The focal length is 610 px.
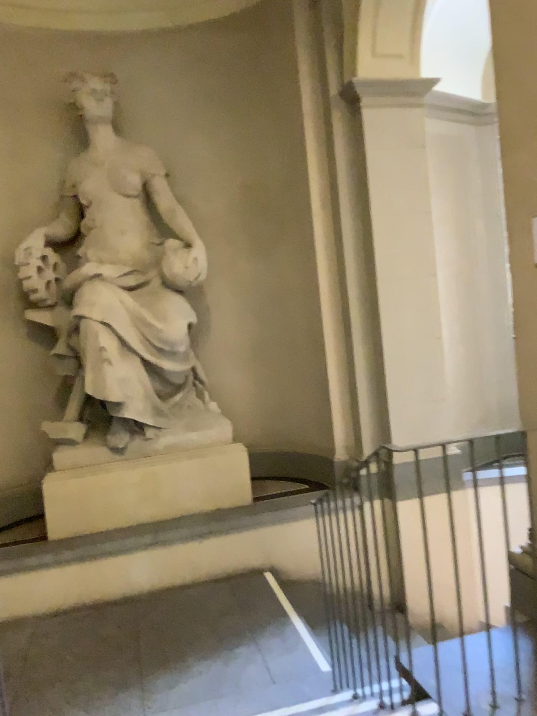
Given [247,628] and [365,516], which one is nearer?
[365,516]

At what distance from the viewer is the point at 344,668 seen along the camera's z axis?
313 cm

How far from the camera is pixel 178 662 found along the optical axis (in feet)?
11.9

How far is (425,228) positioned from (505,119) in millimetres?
2182

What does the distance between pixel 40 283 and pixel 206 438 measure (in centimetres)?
176

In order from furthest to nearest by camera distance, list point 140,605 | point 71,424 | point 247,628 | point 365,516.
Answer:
point 71,424 → point 140,605 → point 247,628 → point 365,516

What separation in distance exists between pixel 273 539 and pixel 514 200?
3148mm

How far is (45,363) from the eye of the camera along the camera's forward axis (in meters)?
4.89

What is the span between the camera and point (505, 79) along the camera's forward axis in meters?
2.71

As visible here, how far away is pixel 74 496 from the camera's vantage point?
180 inches

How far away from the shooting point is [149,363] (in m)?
4.75

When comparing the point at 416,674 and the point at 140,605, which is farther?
the point at 140,605

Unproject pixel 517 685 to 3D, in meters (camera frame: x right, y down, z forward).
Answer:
(0.94, 1.24, 2.30)

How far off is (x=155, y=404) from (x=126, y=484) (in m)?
0.65

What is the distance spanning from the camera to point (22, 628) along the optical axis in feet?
13.9

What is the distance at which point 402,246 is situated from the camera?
15.9 ft

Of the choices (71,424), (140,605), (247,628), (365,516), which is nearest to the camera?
(365,516)

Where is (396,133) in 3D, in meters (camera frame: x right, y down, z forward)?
(1.01, -1.77, 4.80)

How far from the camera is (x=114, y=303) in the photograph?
178 inches

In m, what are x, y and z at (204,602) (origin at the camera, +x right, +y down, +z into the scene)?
(-0.46, 1.75, 4.36)

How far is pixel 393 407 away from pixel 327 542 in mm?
2094

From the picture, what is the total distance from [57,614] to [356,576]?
9.10ft
